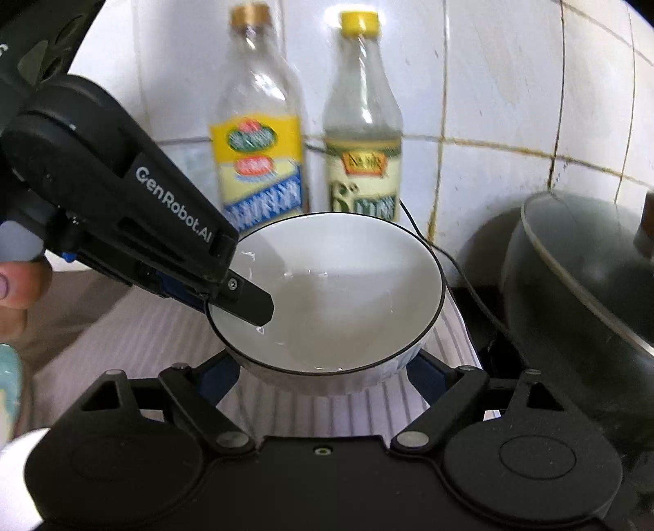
How far away does the white bowl at pixel (339,295) sit from the point where this was shot?
The camera is 6.9 inches from the white bowl at pixel (339,295).

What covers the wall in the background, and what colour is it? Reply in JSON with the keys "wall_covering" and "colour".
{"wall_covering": "tiles", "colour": "white"}

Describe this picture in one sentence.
A black gripper holds the rim of a white bowl with a dark edge, with two mostly empty glass bottles behind it and a dark pot with a glass lid to the right.

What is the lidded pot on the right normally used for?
It is normally used for cooking food.

Based on this photo, what's the distance between the point at (385,331) and the white bowl at pixel (339,295)?
About 1.5 inches, straight-line.

which of the point at (385,331) and the point at (195,38) does the camera see from farther away
It would be the point at (195,38).

